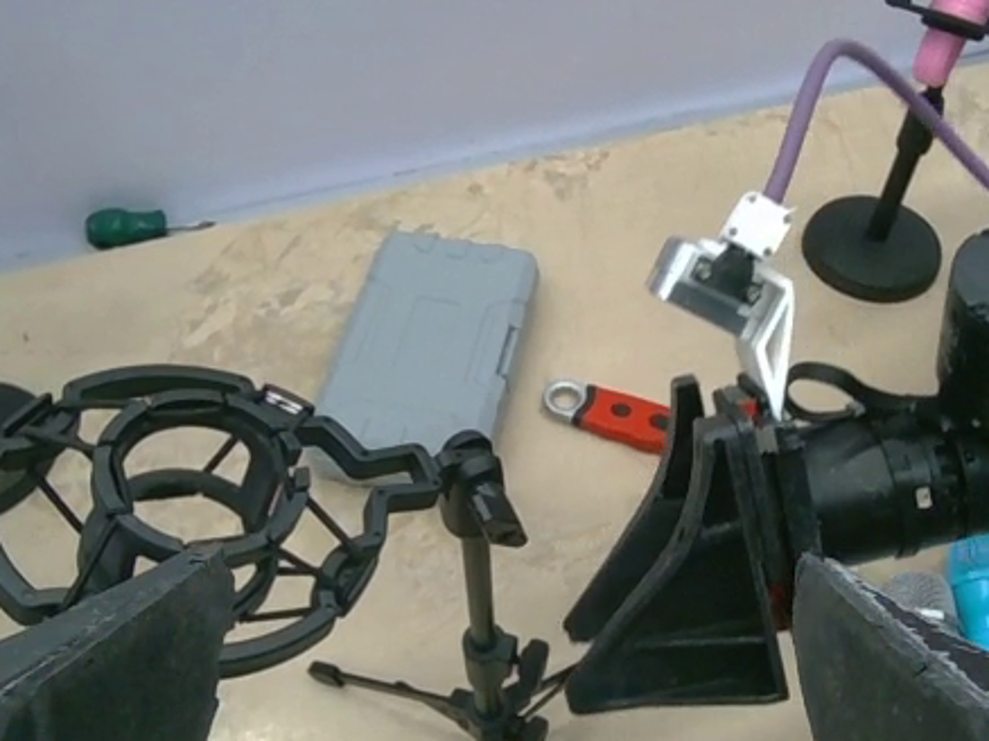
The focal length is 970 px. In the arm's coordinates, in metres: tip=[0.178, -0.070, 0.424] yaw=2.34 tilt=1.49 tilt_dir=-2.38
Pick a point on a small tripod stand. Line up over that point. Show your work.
Small tripod stand: at (493, 710)
Where the gripper would land: below the image
Offset right in the image ≈ -0.021 m
Offset up in the image ≈ 0.101 m
Image right, in the arm's axes = (cos(yaw), sin(yaw)) = (cos(2.34), sin(2.34)) = (-0.696, 0.718)
Image up, in the arm's axes = (-sin(yaw), cos(yaw)) = (-0.718, -0.696)
Move = offset right × image right + offset up × image up = -0.021 × (-0.696, 0.718) + 0.101 × (-0.718, -0.696) = (-0.058, -0.085) m
Target = tip + move = (0.178, -0.070) + (-0.058, -0.085) = (0.120, -0.155) m
Length of the move = √((-0.058)² + (-0.085)²) = 0.103 m
Lined up to begin with (within 0.02 m)? 0.103 ≥ 0.02, so no
